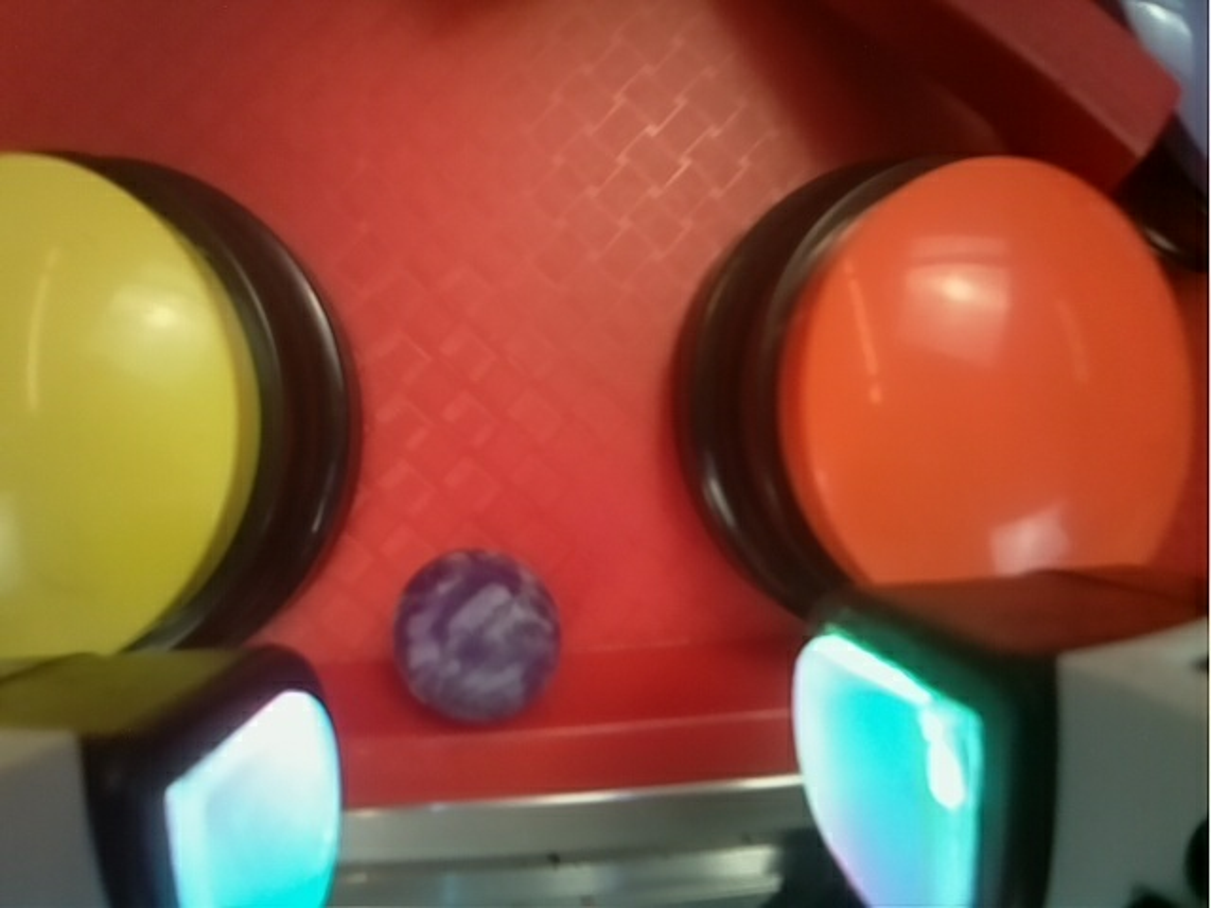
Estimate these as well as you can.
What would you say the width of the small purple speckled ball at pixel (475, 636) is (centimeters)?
2.4 centimeters
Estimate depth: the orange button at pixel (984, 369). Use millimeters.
84 millimeters
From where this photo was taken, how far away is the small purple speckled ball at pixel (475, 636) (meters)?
0.087 meters
